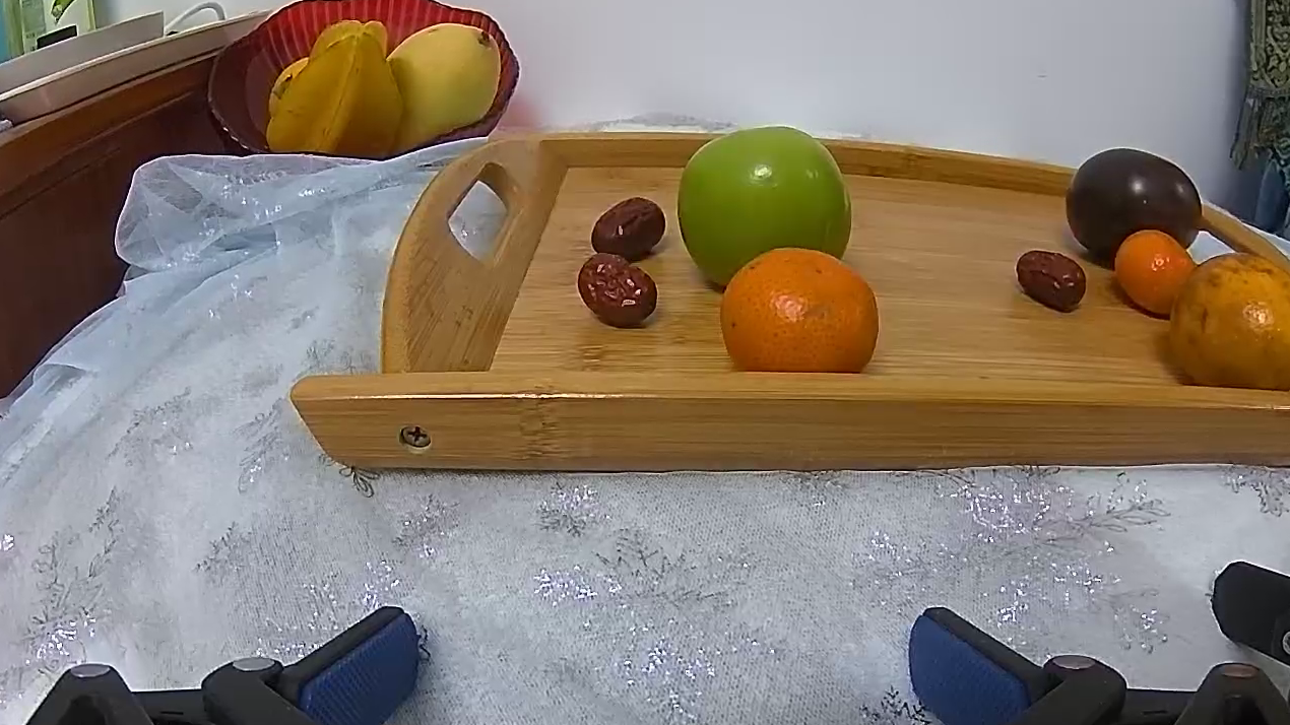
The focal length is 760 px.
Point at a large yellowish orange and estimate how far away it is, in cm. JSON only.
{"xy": [799, 311], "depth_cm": 18.7}
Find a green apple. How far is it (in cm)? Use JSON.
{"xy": [754, 192], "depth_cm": 23.0}
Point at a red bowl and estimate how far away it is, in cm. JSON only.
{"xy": [252, 64], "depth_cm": 42.8}
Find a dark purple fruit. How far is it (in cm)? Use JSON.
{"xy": [1126, 192], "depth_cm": 26.7}
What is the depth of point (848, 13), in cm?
56.4
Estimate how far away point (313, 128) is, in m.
0.39
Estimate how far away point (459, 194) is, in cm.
26.5
